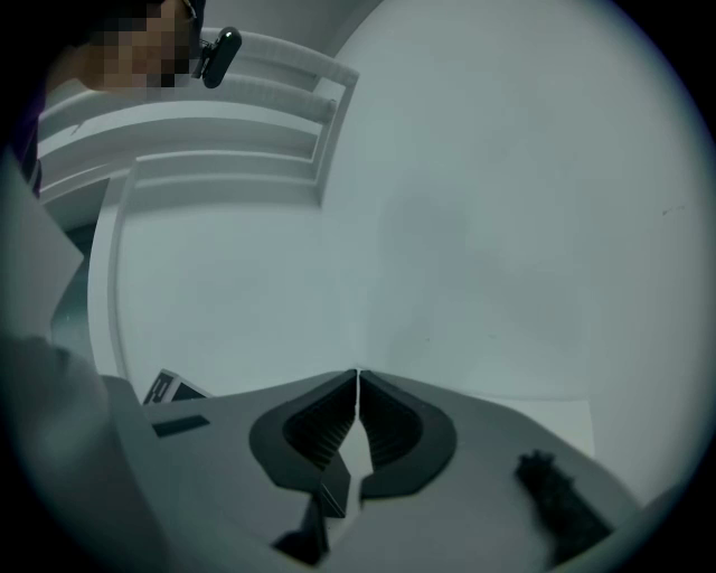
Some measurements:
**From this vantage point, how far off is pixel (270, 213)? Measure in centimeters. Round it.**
69

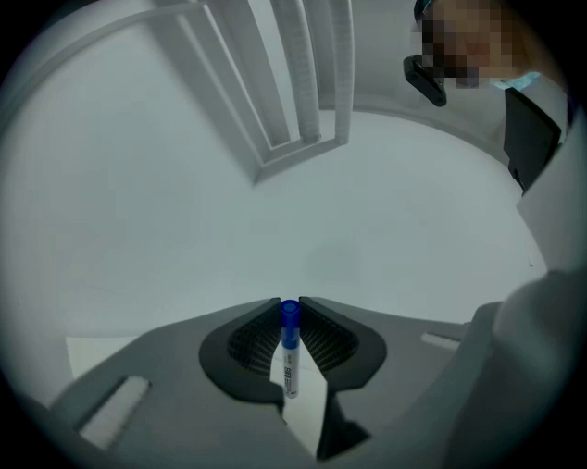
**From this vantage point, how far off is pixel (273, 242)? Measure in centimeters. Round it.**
68

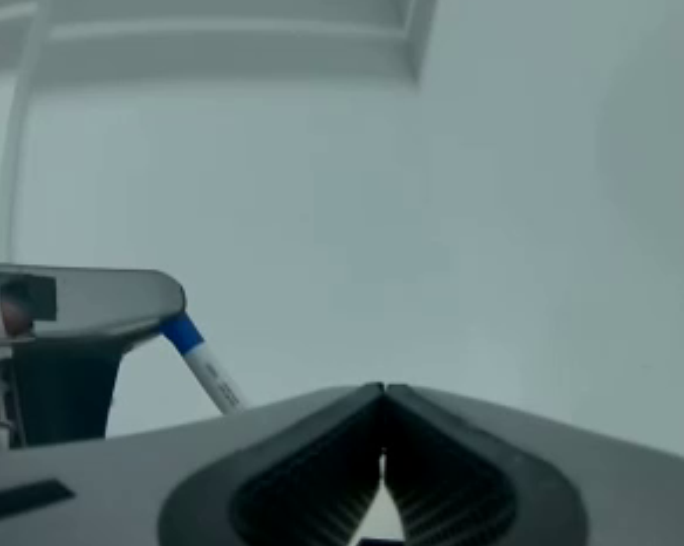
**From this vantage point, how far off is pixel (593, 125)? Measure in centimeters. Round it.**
39

